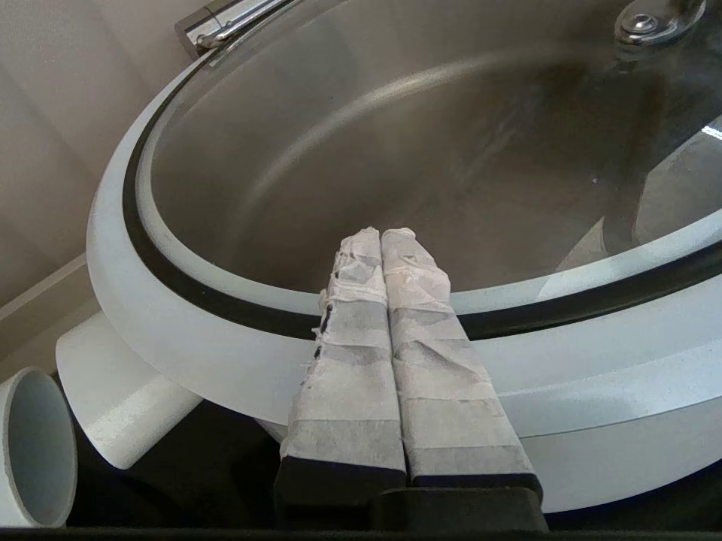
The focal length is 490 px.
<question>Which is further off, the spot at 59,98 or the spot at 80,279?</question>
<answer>the spot at 80,279</answer>
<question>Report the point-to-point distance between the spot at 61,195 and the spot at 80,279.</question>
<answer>2.7 in</answer>
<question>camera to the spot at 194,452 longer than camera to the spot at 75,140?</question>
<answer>nope</answer>
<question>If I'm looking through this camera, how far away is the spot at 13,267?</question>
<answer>14.3 in</answer>
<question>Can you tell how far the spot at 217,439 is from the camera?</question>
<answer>9.8 in</answer>
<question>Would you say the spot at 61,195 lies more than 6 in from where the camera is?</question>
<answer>yep</answer>
